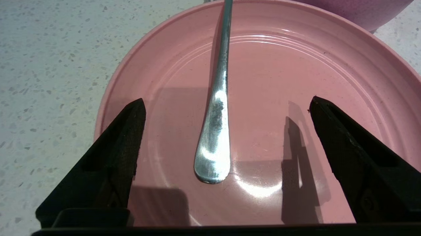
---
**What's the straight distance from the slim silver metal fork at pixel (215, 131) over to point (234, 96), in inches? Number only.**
1.2

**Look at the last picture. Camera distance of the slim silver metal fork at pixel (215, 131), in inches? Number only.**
5.3

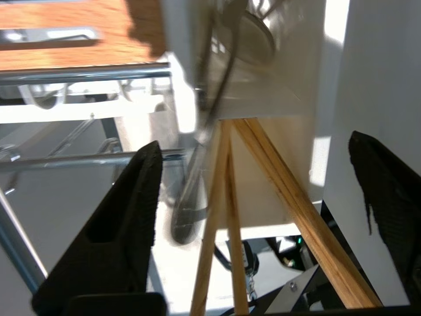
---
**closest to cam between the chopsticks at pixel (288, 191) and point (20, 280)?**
chopsticks at pixel (288, 191)

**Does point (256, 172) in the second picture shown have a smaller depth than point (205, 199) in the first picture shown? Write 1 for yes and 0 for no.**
0

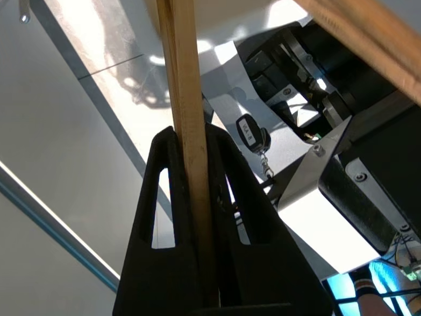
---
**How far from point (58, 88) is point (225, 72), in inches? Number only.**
12.2

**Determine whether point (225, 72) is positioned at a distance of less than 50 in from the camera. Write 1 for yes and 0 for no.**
1

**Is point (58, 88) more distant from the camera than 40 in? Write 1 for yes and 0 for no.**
0

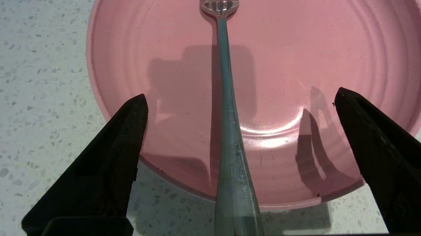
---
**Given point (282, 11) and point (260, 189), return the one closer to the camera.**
point (260, 189)

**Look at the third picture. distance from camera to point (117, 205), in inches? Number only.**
27.5

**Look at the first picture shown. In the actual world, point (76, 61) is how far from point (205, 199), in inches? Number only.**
5.4

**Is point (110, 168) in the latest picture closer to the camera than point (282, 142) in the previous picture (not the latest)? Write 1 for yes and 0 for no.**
1

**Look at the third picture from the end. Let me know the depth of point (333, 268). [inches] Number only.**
5.4

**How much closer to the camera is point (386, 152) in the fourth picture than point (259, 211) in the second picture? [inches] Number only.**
3.5

